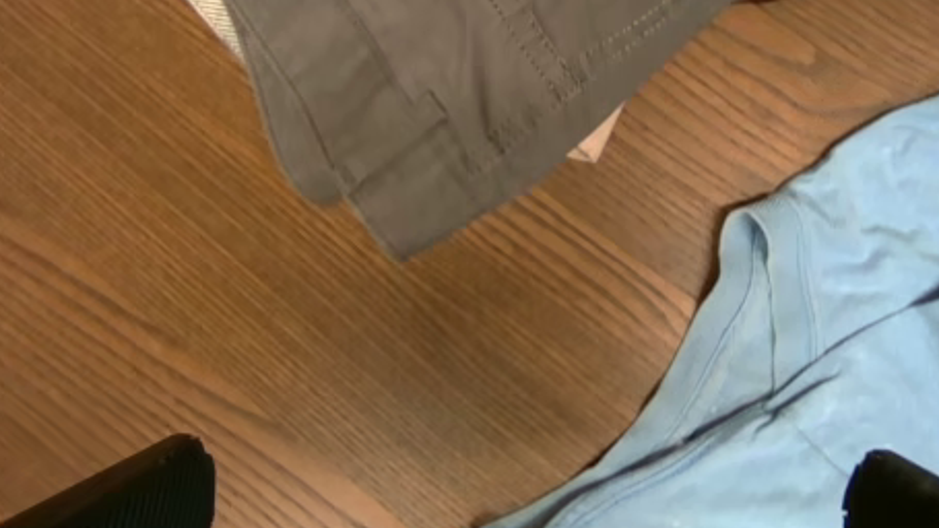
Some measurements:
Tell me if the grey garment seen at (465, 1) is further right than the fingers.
No
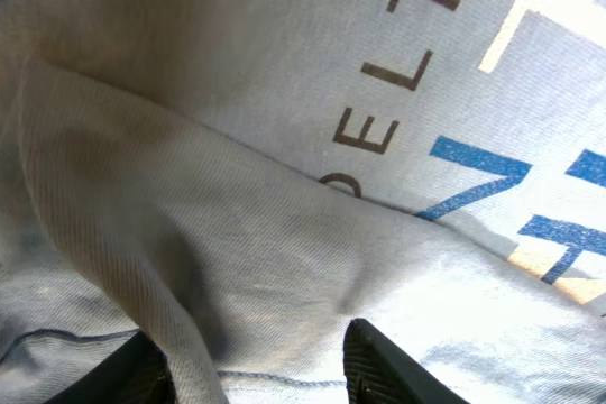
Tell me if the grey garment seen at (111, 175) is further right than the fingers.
No
